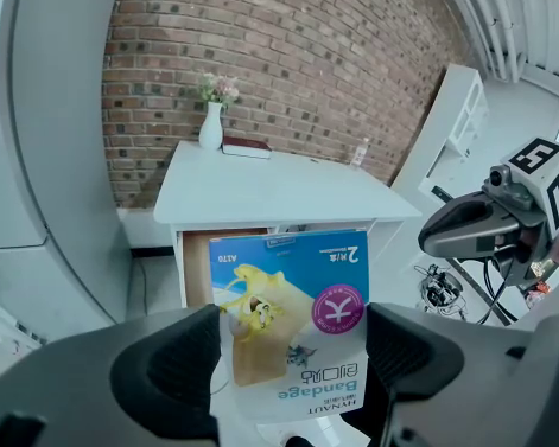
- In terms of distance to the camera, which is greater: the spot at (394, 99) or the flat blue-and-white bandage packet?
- The spot at (394, 99).
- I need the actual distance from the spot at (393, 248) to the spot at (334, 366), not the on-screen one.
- 193.7cm.
